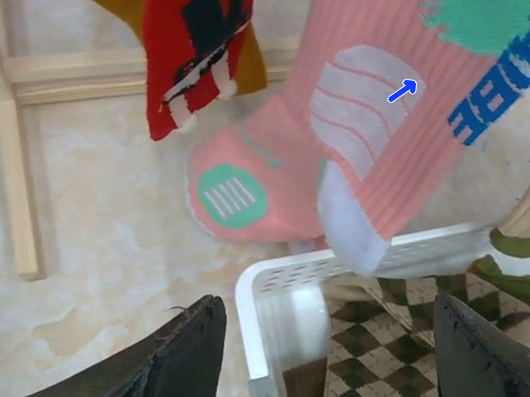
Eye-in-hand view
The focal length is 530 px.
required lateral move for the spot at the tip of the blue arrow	right
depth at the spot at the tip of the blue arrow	17 cm
